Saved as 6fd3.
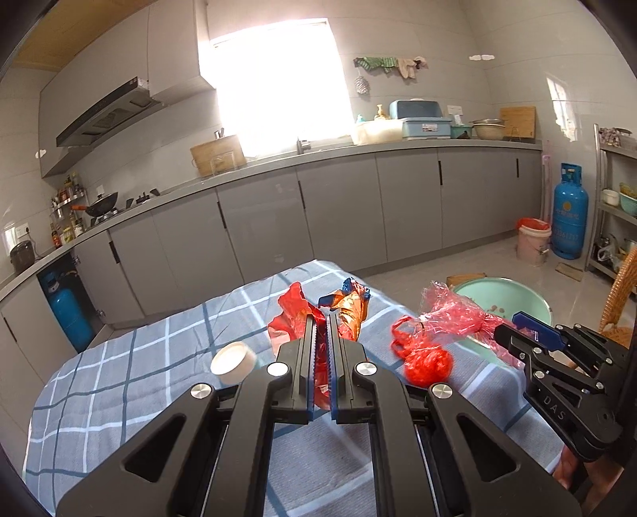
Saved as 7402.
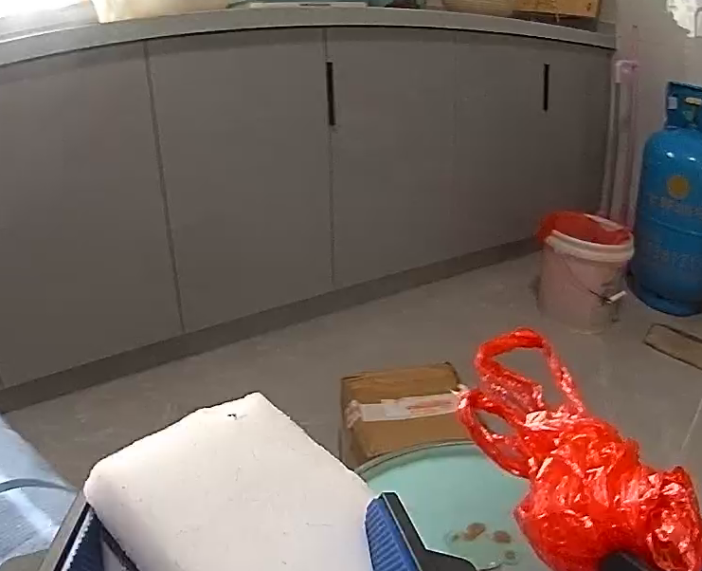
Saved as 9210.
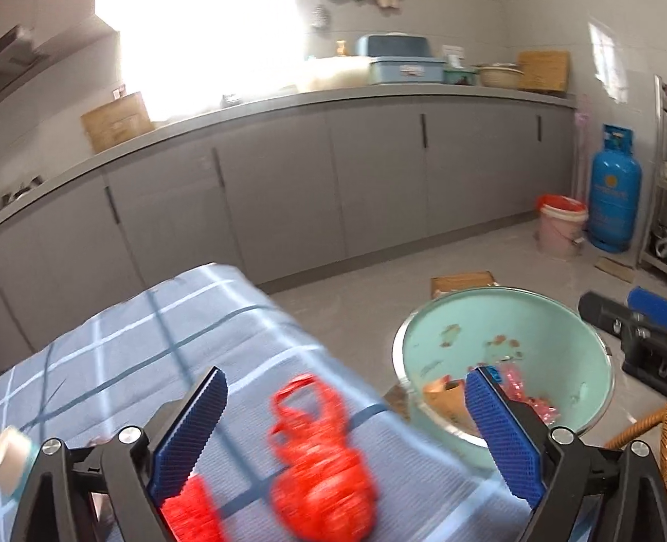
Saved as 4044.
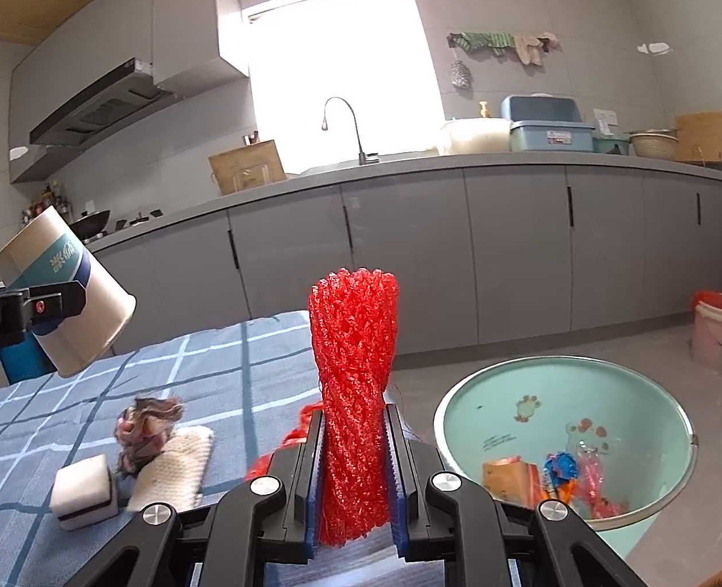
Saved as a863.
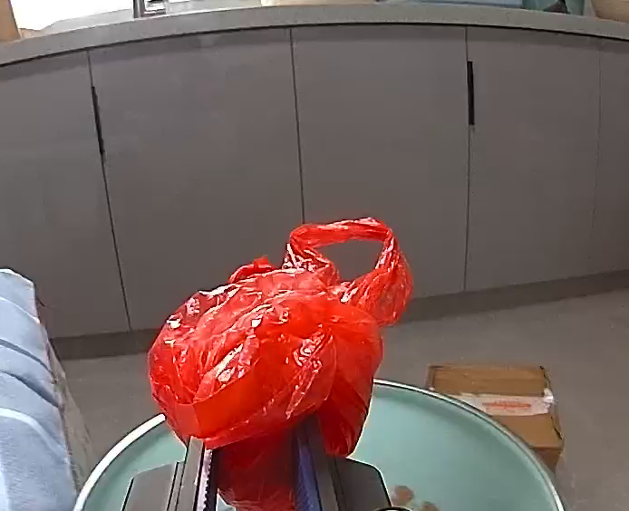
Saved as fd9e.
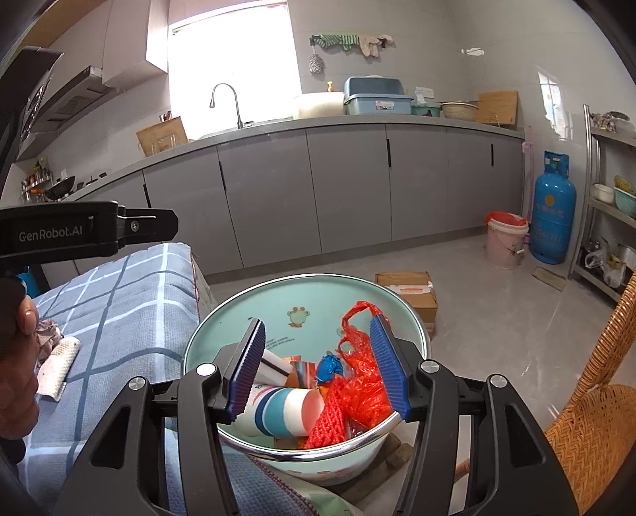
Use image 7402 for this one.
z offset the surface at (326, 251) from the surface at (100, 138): 0.41 meters
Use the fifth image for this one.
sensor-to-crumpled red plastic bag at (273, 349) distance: 0.10 meters
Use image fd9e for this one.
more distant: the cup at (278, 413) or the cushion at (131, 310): The cushion
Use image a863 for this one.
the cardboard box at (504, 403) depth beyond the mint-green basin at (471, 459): 0.53 meters
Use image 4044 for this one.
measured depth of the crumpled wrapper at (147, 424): 0.22 meters
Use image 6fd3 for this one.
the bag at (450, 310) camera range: 0.18 meters
